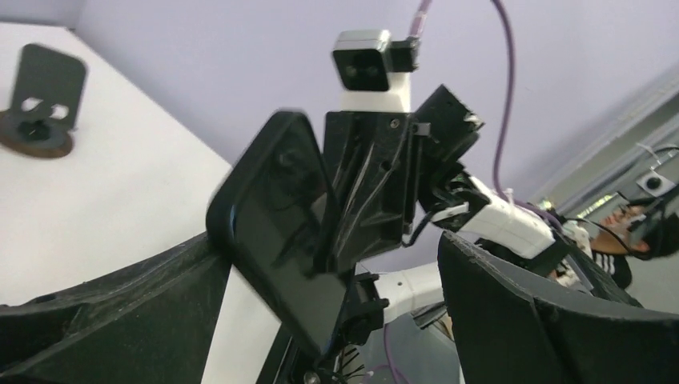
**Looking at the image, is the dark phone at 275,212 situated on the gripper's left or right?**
Looks like left.

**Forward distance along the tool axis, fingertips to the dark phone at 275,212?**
Still 0.009 meters.

